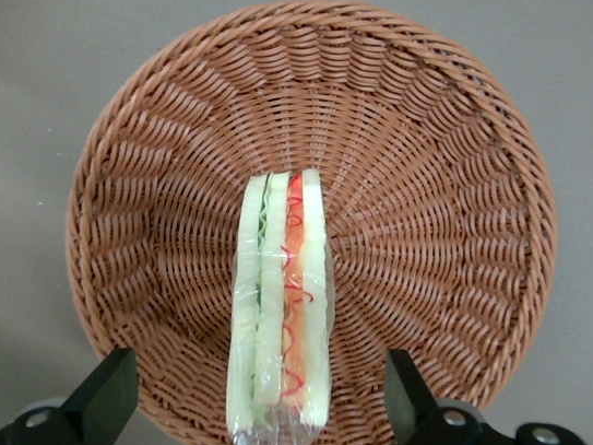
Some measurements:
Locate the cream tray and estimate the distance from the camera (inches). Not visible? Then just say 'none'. none
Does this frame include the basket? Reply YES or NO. YES.
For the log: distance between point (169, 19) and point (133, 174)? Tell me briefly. Approximately 4.3 inches.
